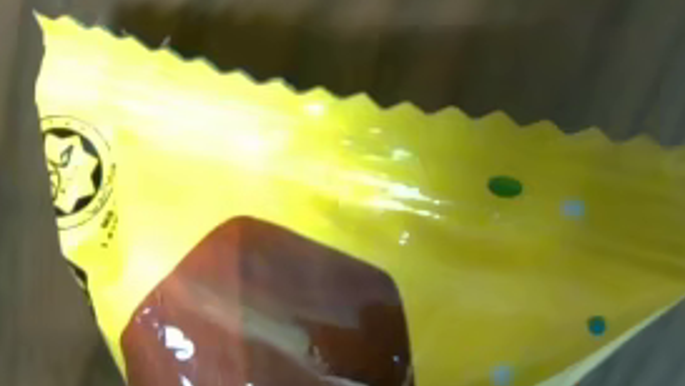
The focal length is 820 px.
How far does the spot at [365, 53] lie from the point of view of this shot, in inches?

About 3 inches

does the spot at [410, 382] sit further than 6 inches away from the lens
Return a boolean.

False

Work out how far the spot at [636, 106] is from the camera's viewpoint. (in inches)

About 4 inches

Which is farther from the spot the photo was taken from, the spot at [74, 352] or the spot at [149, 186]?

The spot at [74, 352]

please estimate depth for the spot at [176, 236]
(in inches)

About 3 inches

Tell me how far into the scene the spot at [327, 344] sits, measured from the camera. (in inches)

About 3 inches

